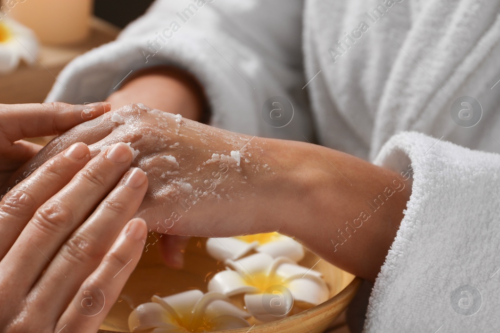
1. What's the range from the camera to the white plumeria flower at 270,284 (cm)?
The depth is 67.7 cm.
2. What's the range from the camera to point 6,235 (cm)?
The depth is 56.2 cm.
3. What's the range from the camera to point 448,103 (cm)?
The depth is 75.3 cm.
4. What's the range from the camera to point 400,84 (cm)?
The depth is 77.4 cm.
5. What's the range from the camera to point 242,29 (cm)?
The depth is 87.7 cm.
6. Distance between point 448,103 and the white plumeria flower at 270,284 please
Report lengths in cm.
Roughly 20.7 cm in a straight line.
